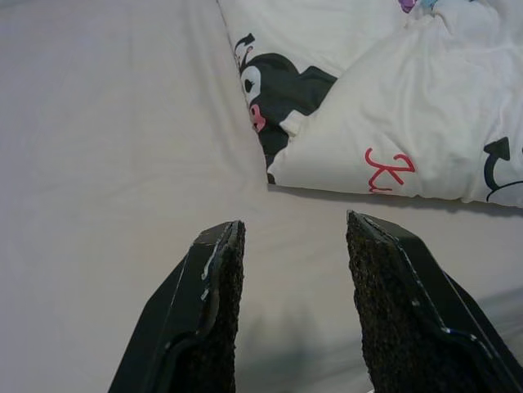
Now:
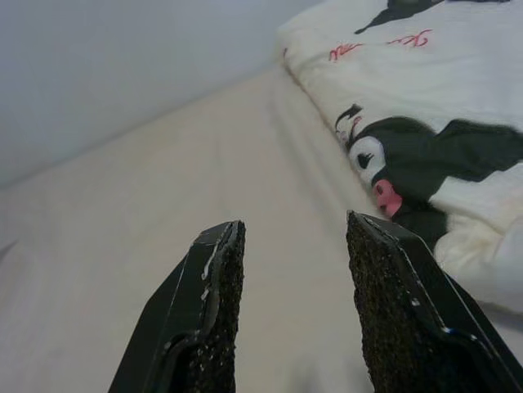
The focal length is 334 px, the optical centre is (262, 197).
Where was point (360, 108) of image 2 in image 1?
[254, 39]
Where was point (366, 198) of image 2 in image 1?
[248, 116]
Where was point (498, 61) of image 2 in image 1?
[358, 20]
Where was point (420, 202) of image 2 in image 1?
[275, 125]
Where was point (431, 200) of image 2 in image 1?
[280, 124]
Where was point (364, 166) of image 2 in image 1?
[248, 90]
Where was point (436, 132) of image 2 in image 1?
[299, 73]
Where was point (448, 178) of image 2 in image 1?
[293, 111]
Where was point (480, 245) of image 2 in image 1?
[295, 157]
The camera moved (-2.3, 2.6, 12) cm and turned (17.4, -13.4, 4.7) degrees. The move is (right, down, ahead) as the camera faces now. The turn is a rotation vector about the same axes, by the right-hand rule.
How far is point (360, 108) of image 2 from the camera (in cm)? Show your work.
In image 1: (254, 39)
Lens distortion: small
With the camera's turn undone = (254, 39) rotated by (-17.4, 13.4, -4.7) degrees = (323, 147)
Parallax in y = 147 - 108 = 39 px
Pixels from centre = 147 - 197 = -50 px
Depth = (focal length · move down - pixels from centre · move ahead) / parallax = (334 · 2.6 - (-50) · 12) / 39 = (868.4 - (-600)) / 39 = 1468.4 / 39 = 37.7 cm
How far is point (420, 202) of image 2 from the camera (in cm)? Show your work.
In image 1: (275, 125)
Lens distortion: small
With the camera's turn undone = (275, 125) rotated by (-17.4, 13.4, -4.7) degrees = (353, 223)
Parallax in x = 353 - 420 = -67 px
Pixels from centre = 353 - 262 = 91 px
Depth = (focal length · move right - pixels from centre · move ahead) / parallax = (334 · (-2.3) - 91 · 12) / (-67) = (-768.2 - 1092) / (-67) = -1860.2 / (-67) = 27.8 cm
